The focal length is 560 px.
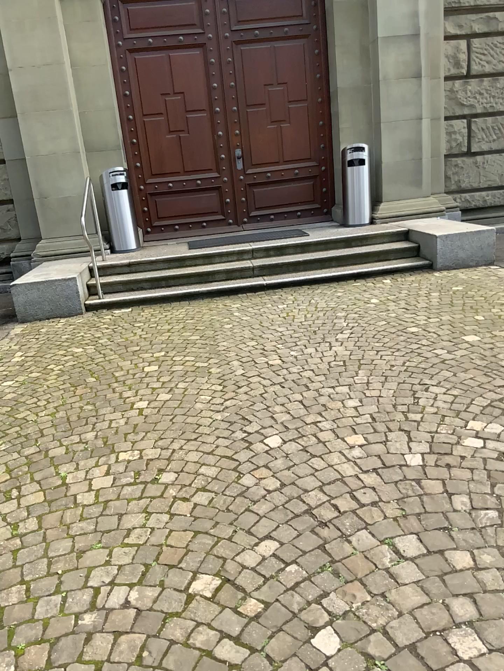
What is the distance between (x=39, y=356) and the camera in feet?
15.3

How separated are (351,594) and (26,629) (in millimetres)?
1071

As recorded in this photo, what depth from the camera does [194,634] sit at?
1.73 m

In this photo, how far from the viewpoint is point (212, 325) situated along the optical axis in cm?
499

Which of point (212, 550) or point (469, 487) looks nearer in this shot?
point (212, 550)

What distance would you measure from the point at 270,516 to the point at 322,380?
142 centimetres

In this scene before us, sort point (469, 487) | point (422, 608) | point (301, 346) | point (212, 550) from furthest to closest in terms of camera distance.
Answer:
point (301, 346), point (469, 487), point (212, 550), point (422, 608)

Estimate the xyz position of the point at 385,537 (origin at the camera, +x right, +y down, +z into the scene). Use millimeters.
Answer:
(499, 775, 2068)

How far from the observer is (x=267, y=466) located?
8.65ft

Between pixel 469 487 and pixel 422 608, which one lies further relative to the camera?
pixel 469 487

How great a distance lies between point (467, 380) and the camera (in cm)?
329

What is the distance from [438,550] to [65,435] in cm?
210

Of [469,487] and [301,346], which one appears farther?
[301,346]

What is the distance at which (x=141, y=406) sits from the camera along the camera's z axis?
344cm

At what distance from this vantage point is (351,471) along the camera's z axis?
2514 mm

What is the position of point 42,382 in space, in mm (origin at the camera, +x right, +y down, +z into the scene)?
(-1511, 395, 4047)

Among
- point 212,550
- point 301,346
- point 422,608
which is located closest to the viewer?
point 422,608

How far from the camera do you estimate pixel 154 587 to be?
6.38 feet

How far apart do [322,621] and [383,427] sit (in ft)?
4.25

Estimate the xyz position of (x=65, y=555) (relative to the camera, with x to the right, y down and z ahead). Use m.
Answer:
(-0.72, 0.88, 2.16)

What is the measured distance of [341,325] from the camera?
4.59 metres

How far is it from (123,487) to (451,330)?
2686 mm

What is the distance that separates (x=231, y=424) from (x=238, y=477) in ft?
1.79
